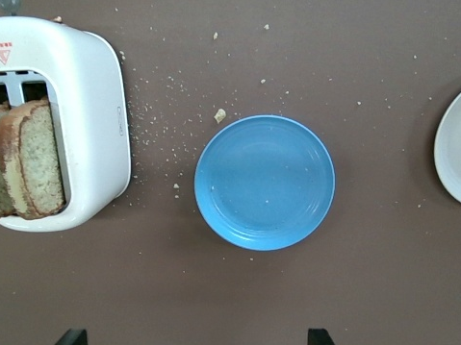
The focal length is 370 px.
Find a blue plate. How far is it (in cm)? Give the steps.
Pixel: (265, 173)
Endpoints: (194, 183), (334, 183)
Size in pixels = 334 - 194 = 140 px
Actual size ~ 19.7 cm
Depth = focal length * actual size / size in pixels = 370 * 19.7 / 140 = 52.1 cm
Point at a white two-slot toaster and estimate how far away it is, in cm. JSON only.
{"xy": [17, 60], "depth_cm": 35.8}
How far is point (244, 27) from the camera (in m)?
0.49
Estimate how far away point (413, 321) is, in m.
0.61
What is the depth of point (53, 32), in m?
0.36
